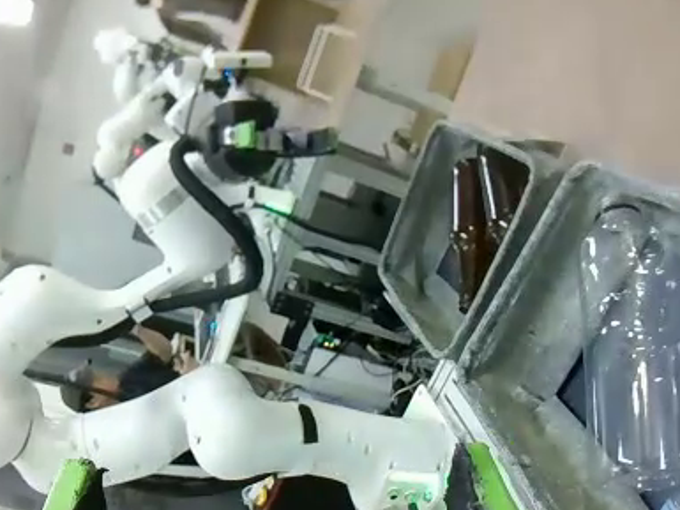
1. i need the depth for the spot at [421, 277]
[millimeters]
846 mm
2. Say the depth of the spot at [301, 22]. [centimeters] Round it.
223 cm
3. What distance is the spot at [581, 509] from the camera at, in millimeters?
410 mm
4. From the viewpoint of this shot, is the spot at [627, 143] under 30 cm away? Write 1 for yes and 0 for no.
0
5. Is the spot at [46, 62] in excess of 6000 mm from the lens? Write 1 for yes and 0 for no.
0
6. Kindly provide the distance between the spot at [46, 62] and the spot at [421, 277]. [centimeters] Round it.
431 cm
